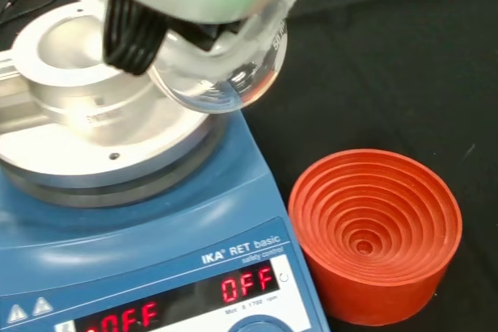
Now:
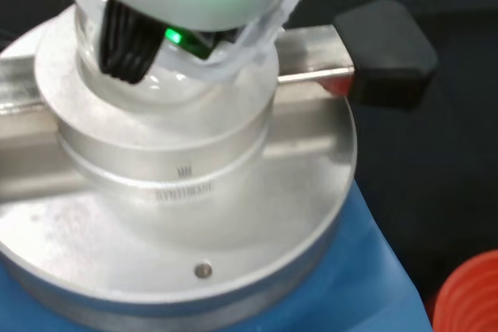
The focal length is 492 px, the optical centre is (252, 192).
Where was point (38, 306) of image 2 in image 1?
[30, 202]
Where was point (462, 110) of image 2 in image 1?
[361, 74]
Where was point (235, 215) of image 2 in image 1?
[138, 128]
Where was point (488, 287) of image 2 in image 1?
[342, 178]
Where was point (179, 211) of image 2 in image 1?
[103, 128]
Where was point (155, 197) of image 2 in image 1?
[86, 120]
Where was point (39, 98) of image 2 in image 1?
[15, 70]
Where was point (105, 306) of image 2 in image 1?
[60, 184]
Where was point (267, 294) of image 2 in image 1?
[166, 177]
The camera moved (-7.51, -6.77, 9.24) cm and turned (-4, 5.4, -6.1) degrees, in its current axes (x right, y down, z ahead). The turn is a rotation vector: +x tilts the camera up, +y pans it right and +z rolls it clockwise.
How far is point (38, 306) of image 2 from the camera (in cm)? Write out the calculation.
Same point in image 1: (30, 202)
Lens distortion: small
Without the rotation = (30, 202) rotated by (4, -5.4, 6.1) degrees = (-27, 140)
Disparity in y = 140 - 306 = -166 px
Pixels from centre = 140 - 192 = -52 px
Depth = (focal length * move down - pixels from centre * move ahead) / disparity = (492 * (-6.77) - (-52) * 9.24) / (-166) = (-3330.84 - (-480.48)) / (-166) = -2850.36 / (-166) = 17.2 cm
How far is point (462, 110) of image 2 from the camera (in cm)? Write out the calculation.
Same point in image 1: (361, 74)
Lens distortion: small
Without the rotation = (361, 74) rotated by (4, -5.4, 6.1) degrees = (329, 49)
Disparity in x = 329 - 462 = -133 px
Pixels from centre = 329 - 252 = 77 px
Depth = (focal length * move right - pixels from centre * move ahead) / disparity = (492 * (-7.51) - 77 * 9.24) / (-133) = (-3694.92 - 711.48) / (-133) = -4406.4 / (-133) = 33.1 cm
